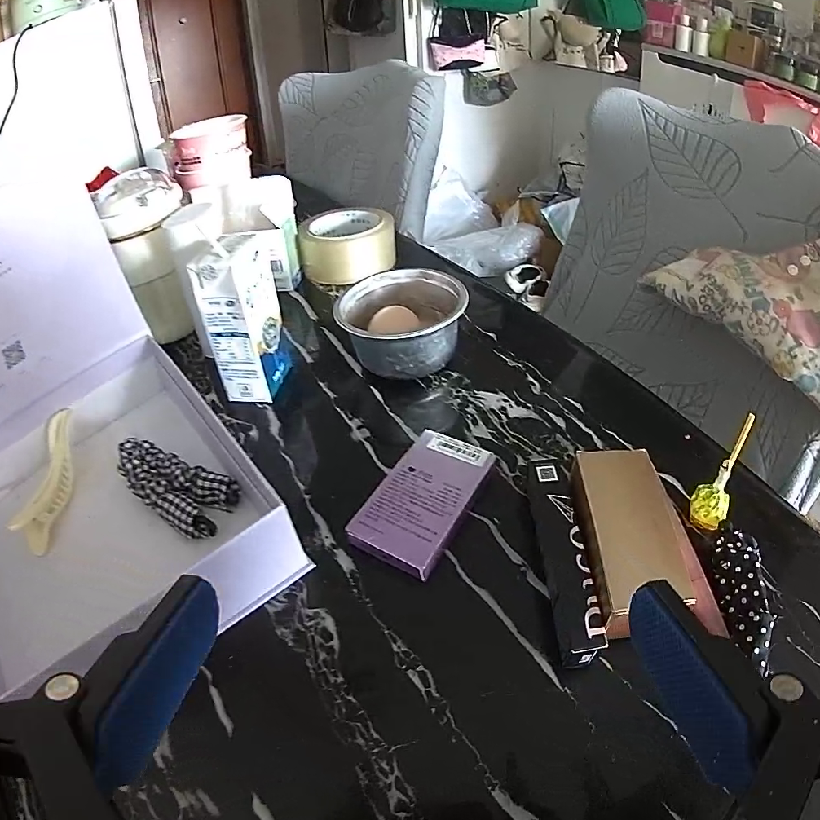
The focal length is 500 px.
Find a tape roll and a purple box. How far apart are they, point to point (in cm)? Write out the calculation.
Tape roll: at (347, 246), depth ~ 46.3 cm
Purple box: at (421, 502), depth ~ 28.1 cm
Difference in the image plane ~ 23.4 cm
Depth difference = 46.3 - 28.1 = 18.2 cm
Distance = sqrt(difference in the image plane**2 + depth difference**2) = sqrt(23.4**2 + 18.2**2) = 29.6 cm
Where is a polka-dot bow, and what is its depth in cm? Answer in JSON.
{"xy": [743, 597], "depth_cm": 21.5}
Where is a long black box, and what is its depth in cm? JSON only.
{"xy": [562, 575], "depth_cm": 23.3}
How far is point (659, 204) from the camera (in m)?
0.461
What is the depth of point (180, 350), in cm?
42.8
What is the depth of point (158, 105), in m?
2.680
